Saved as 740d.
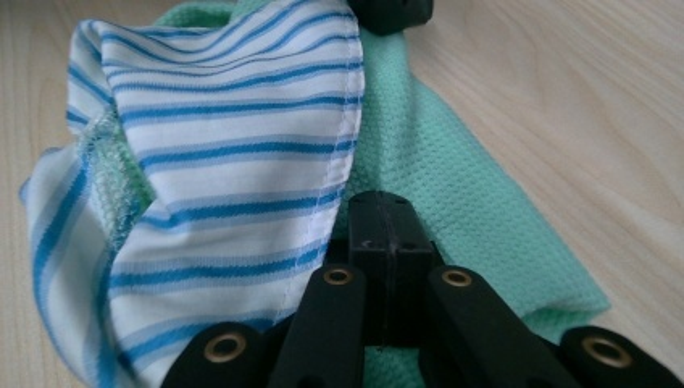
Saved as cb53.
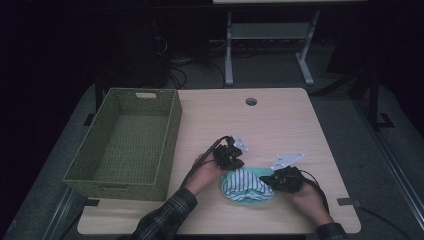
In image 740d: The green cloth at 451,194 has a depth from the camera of 4 inches.
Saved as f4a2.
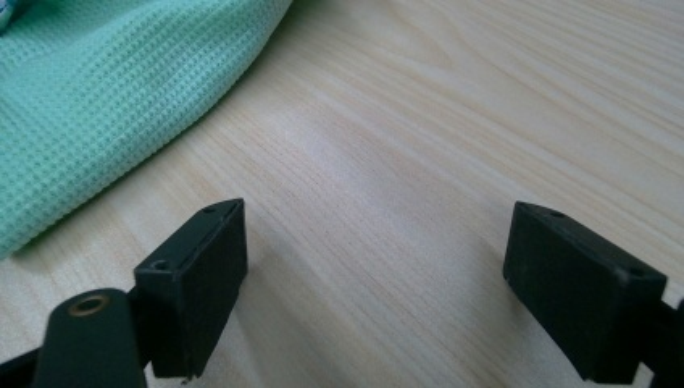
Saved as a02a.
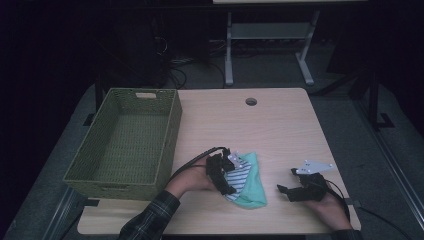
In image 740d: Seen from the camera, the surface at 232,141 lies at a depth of 3 inches.
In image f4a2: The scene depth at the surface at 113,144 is 4 inches.
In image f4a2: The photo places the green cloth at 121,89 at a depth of 4 inches.
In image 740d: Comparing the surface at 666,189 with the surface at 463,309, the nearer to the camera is the surface at 463,309.
